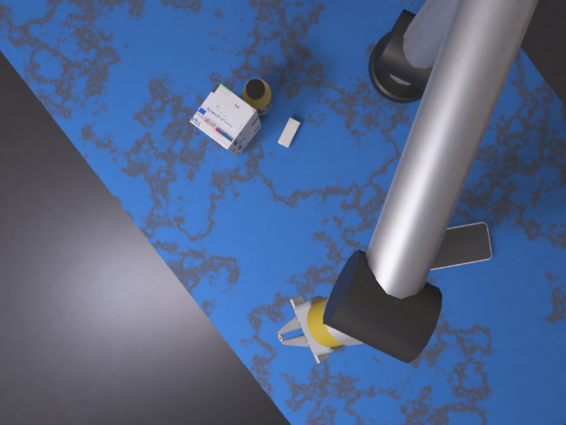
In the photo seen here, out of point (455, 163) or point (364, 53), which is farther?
point (364, 53)

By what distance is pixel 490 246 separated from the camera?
3.181 ft

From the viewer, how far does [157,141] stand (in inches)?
38.17

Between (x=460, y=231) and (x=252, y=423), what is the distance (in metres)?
1.085

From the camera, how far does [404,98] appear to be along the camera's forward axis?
933 millimetres

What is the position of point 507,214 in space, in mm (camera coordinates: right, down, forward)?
(401, 4, 975)

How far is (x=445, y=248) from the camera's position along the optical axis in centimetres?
96.9

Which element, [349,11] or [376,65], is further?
[349,11]

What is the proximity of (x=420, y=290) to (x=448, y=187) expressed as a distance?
123 mm

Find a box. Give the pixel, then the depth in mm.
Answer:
[227,120], 780 mm

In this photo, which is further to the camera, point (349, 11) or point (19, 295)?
point (19, 295)

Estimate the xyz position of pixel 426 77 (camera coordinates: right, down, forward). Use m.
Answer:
(0.218, -0.205, 0.831)

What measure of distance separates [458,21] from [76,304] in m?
1.530

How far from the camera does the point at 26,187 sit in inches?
67.42

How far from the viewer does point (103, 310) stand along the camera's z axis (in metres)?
1.728

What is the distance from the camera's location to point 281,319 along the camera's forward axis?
0.982 meters

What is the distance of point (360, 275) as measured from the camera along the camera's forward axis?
1.942 feet

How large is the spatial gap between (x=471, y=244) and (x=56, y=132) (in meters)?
1.314
